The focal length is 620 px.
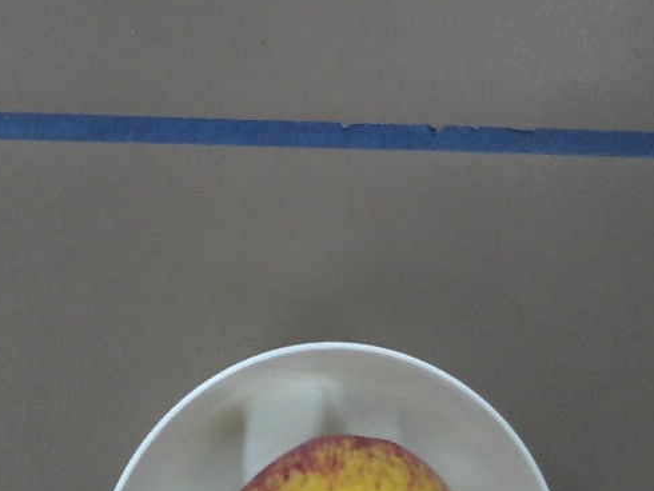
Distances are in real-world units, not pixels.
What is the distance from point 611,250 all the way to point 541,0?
3.70 inches

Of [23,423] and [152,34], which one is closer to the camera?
[23,423]

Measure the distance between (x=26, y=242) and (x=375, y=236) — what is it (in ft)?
0.379

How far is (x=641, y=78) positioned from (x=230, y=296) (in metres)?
0.167

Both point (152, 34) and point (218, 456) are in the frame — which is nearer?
point (218, 456)

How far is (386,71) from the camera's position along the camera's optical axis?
0.722 feet

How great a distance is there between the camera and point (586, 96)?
8.88 inches

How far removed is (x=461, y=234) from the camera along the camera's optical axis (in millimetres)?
214

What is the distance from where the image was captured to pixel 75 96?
0.208 metres

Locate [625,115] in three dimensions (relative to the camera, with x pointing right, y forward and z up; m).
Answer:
(0.106, 0.226, 0.046)

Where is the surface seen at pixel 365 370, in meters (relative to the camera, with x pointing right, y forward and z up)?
(0.011, 0.176, -0.035)

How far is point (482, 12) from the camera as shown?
0.227 m

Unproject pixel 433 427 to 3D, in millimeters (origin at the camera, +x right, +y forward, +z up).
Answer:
(32, 188, -55)

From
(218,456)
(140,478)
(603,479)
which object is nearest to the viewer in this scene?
(140,478)

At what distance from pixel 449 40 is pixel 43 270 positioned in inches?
6.32

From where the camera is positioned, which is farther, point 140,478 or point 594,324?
point 594,324

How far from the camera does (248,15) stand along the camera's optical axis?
21.8 cm

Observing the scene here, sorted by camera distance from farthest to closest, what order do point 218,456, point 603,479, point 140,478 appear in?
1. point 603,479
2. point 218,456
3. point 140,478

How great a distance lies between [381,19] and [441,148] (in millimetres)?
52

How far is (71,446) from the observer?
7.55 inches

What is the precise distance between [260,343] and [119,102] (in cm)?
9.5

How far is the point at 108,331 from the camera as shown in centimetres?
19.8

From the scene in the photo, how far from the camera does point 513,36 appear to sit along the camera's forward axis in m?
0.226
